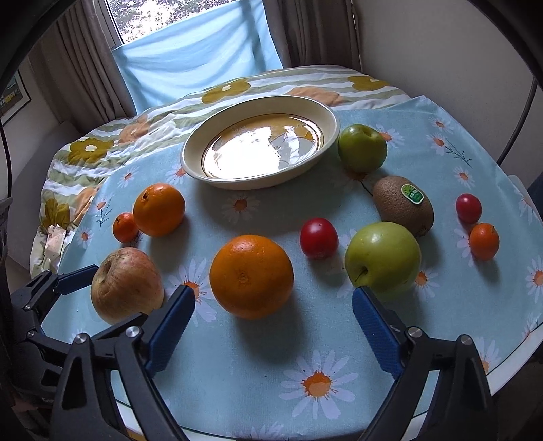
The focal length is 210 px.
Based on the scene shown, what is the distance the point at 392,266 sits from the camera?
10.5 centimetres

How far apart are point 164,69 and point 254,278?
1.631 metres

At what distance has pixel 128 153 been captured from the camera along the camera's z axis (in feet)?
2.585

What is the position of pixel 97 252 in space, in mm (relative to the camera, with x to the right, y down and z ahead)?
(-255, 30, 224)

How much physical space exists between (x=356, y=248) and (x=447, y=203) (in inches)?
5.86

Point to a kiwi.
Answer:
(403,205)

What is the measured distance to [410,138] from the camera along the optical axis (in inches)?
8.93

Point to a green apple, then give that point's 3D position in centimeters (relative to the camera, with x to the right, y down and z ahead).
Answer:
(382, 259), at (6.4, 1.6, 10.8)

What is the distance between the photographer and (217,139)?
0.277m

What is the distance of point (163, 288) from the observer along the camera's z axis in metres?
0.176

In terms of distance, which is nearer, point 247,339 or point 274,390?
point 274,390

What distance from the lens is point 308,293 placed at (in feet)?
0.499

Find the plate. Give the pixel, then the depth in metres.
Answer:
(332, 119), 0.217 metres

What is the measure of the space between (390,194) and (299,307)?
0.115 m

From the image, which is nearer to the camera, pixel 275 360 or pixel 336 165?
pixel 275 360

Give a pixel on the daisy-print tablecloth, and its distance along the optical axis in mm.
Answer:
(238, 366), 130 mm

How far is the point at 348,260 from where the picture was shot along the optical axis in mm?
130

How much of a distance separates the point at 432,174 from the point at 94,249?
473 mm

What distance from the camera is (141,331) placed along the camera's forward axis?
0.065 m

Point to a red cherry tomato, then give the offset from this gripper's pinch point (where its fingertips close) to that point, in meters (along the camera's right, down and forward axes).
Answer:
(319, 237), offset (0.033, -0.032, 0.021)

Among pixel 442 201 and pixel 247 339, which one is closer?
pixel 247 339

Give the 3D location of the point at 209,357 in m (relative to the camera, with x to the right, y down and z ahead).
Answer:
(-0.049, 0.098, 0.137)
